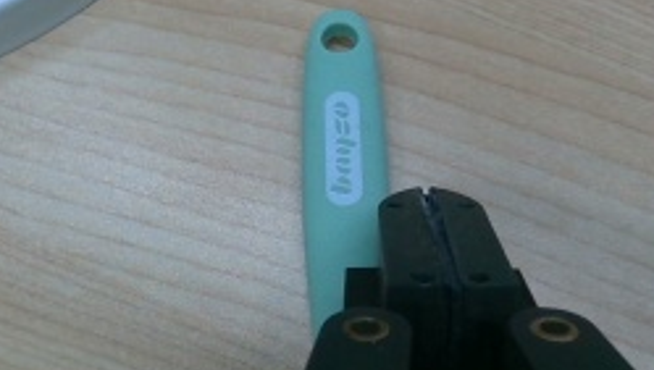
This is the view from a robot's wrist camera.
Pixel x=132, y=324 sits 115 millimetres from the camera.
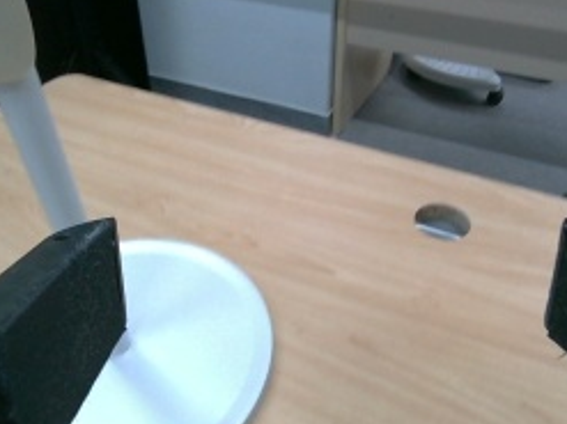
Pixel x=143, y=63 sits 1809 millimetres from the camera.
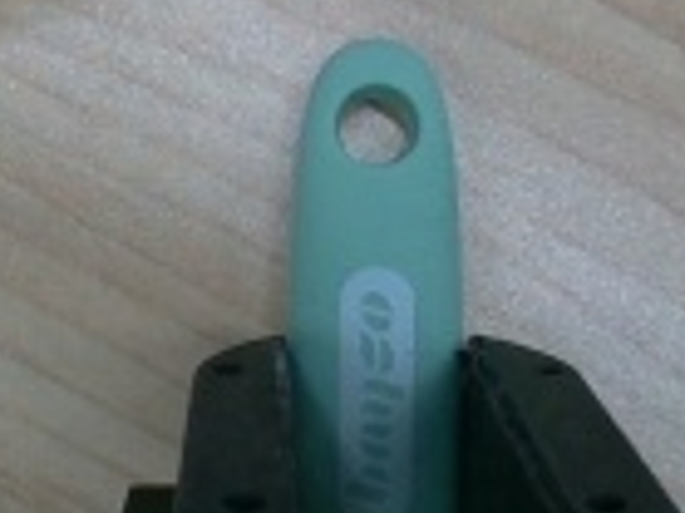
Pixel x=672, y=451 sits 112 millimetres from the camera.
